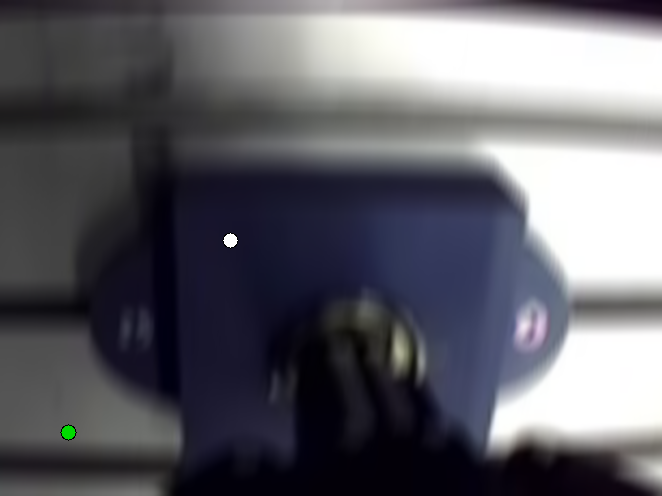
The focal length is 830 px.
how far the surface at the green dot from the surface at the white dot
About 8.4cm.
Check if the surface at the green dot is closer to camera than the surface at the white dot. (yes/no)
No.
